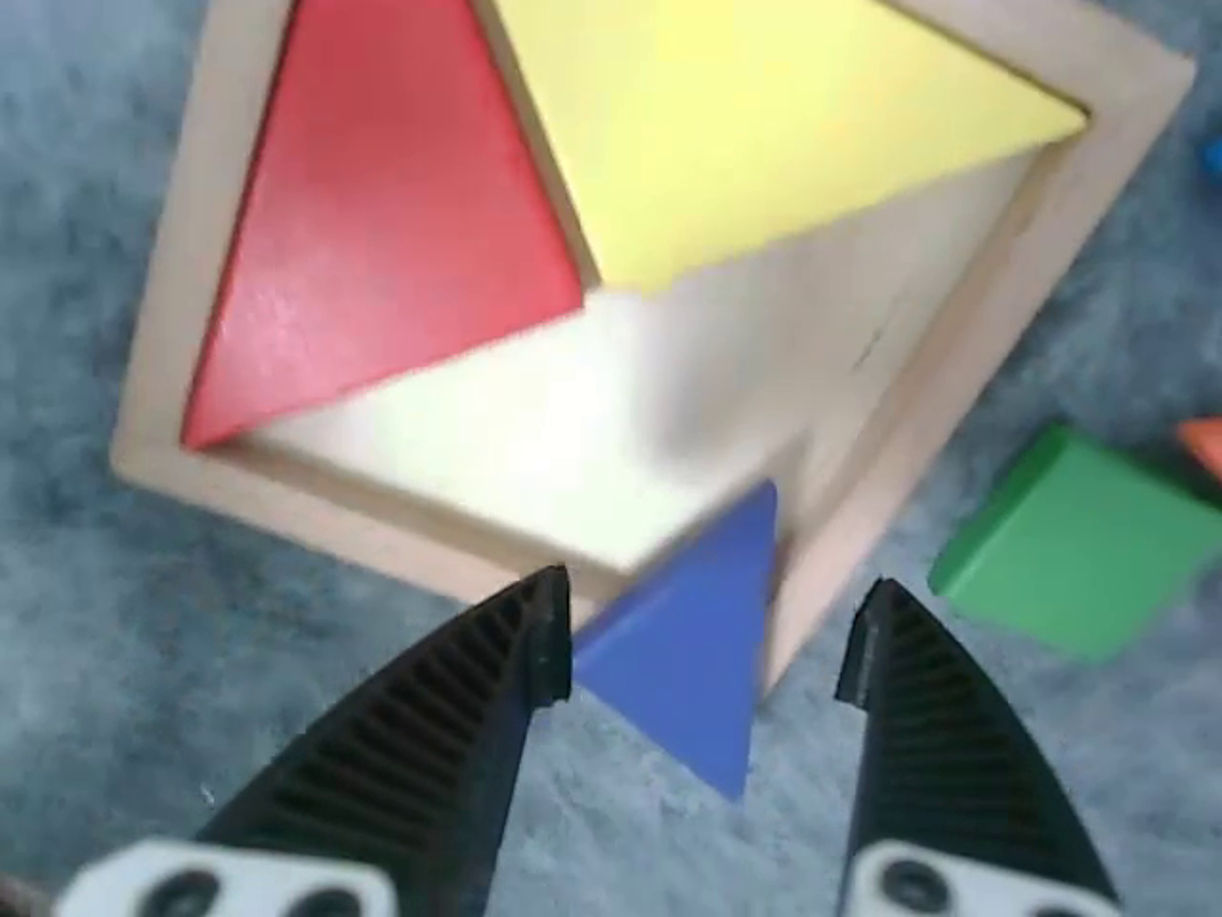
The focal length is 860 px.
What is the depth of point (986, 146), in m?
0.120
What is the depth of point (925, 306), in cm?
13.6
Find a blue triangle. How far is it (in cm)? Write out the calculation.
Position in the image: (686, 639)
Opposite edges: (594, 620), (763, 642)
Size in the image = √((763 − 594)² + (642 − 620)²) = 170 px
Actual size ≈ 3.0 cm
Distance from the camera = focal length × actual size ÷ size in the image = 860 × 3.0 ÷ 170 = 15.2 cm
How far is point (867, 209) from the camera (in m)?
0.127
